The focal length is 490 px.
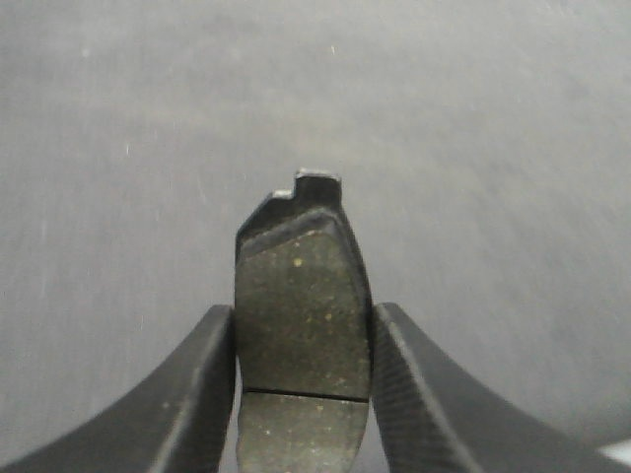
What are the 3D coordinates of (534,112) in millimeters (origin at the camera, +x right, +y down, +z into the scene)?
(276, -124, 586)

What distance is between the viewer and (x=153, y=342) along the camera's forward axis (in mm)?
350

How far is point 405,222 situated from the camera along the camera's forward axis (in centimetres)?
45.2

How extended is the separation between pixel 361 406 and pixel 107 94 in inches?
17.58

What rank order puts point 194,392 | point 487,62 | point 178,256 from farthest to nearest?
1. point 487,62
2. point 178,256
3. point 194,392

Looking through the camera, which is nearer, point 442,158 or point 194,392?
point 194,392

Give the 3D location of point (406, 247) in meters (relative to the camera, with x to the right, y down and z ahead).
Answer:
(0.092, 0.028, 0.436)

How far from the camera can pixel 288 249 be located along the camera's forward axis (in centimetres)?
11.3

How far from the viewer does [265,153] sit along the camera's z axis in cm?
47.2

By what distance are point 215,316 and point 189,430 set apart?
44 millimetres

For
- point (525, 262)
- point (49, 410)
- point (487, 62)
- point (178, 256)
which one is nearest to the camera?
point (49, 410)

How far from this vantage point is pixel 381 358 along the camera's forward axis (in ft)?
0.37

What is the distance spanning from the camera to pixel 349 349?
118mm

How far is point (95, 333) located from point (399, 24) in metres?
0.53

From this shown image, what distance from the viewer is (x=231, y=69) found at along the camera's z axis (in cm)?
53.6

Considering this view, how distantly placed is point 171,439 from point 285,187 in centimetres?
38.4

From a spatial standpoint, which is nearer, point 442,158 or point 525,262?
point 525,262

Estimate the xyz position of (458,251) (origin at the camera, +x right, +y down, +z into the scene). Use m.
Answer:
(0.141, 0.032, 0.444)

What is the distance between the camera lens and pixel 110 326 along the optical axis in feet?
1.15

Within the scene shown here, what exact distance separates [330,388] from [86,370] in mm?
269

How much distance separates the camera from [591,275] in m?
0.45

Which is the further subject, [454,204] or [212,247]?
[454,204]
